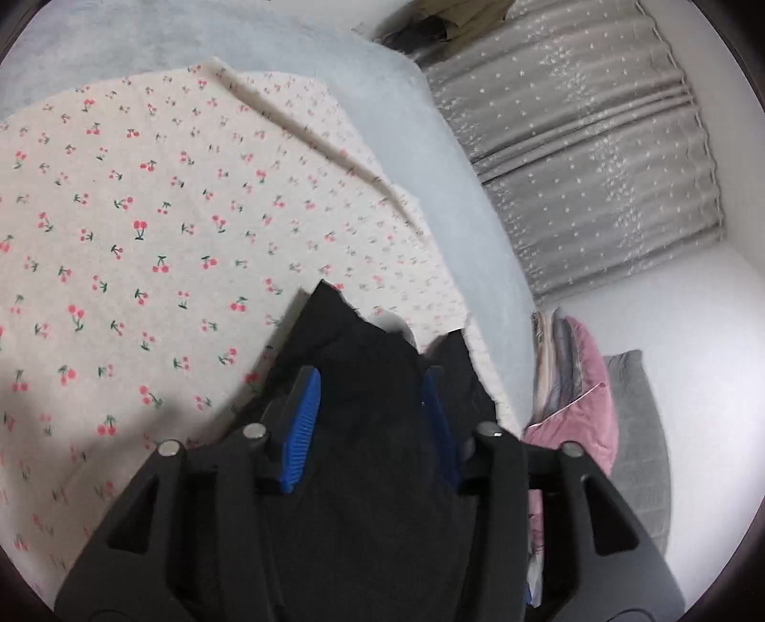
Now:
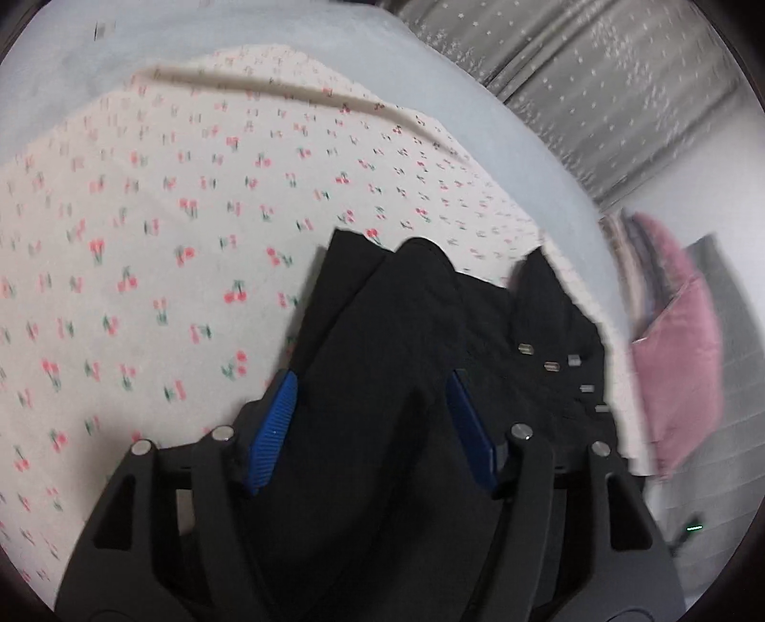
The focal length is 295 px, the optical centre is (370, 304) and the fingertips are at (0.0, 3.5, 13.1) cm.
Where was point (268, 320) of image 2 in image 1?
[256, 331]
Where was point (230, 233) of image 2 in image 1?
[244, 256]
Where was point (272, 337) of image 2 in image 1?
[256, 343]
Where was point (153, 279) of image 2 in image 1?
[181, 274]
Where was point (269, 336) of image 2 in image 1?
[254, 342]
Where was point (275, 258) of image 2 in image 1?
[270, 287]
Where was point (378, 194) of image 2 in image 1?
[351, 256]
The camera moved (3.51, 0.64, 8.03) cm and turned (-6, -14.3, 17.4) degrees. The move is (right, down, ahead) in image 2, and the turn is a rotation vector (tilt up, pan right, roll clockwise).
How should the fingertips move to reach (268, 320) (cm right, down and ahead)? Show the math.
Match in image 1: (256, 331)
Lens distortion: small
Without the rotation = (256, 331) rotated by (6, 14.3, -17.4) degrees = (342, 320)
Disparity in x = 342 - 268 = 74 px
Pixels from centre = 342 - 370 = -28 px
Depth = (focal length × move right - pixels from centre × move ahead) / disparity = (295 × 3.51 - (-28) × 8.03) / 74 = (1035.45 - (-224.84)) / 74 = 1260.29 / 74 = 17.0 cm
Right of the camera ≈ -6.1 cm
Down from the camera ≈ 1.0 cm
From the fingertips = (right, down, depth) - fingertips = (-6.1, 1.0, 17.0) - (0.0, 3.5, 13.1) = (-6.1, -2.5, 3.9) cm
Is that point where the fingertips would close? no
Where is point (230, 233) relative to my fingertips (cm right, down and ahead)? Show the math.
Match in image 1: (244, 256)
Lens distortion: large, but it has little effect on this depth
Without the rotation = (244, 256) rotated by (6, 14.3, -17.4) degrees = (310, 256)
Disparity in x = 310 - 230 = 80 px
Pixels from centre = 310 - 370 = -60 px
Depth = (focal length × move right - pixels from centre × move ahead) / disparity = (295 × 3.51 - (-60) × 8.03) / 80 = (1035.45 - (-481.8)) / 80 = 1517.25 / 80 = 19.0 cm
Right of the camera ≈ -10.1 cm
Down from the camera ≈ -5.1 cm
From the fingertips = (right, down, depth) - fingertips = (-10.1, -5.1, 19.0) - (0.0, 3.5, 13.1) = (-10.1, -8.6, 5.9) cm
Is that point where the fingertips would close? no
